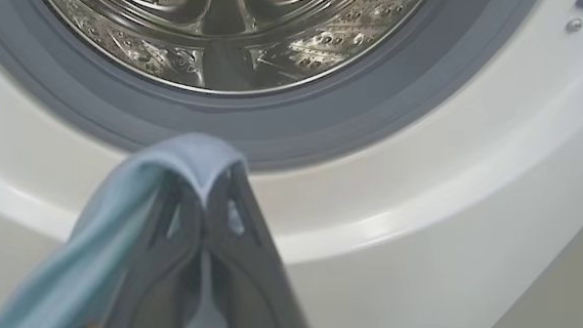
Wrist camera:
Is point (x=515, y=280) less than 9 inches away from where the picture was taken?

no

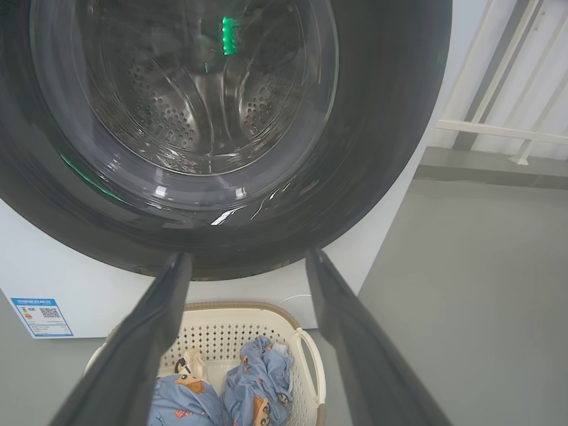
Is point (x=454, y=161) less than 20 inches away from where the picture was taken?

no

